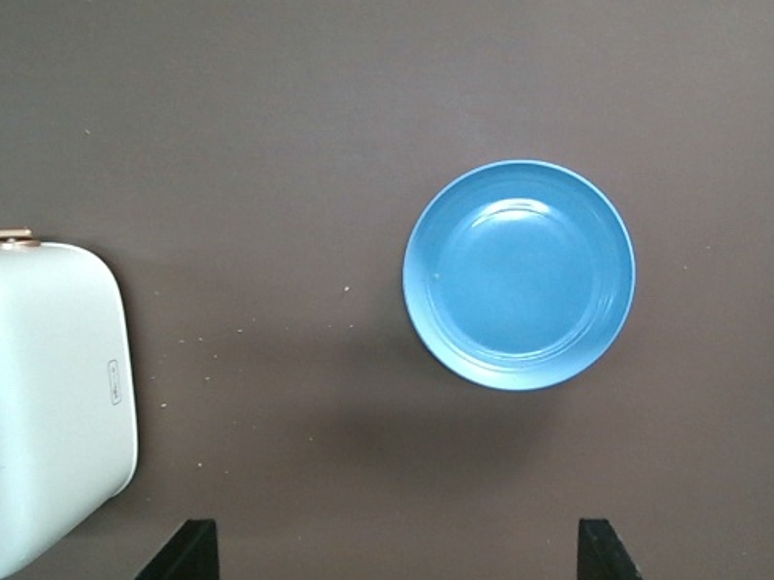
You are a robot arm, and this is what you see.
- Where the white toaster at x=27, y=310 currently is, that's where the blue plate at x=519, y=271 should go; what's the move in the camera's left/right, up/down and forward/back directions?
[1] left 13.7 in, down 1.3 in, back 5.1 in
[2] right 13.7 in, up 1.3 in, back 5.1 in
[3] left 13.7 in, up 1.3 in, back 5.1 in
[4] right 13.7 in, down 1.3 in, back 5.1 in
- [1] left 13.7 in, down 1.3 in, back 5.1 in
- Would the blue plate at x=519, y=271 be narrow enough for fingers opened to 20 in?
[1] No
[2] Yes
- [2] Yes
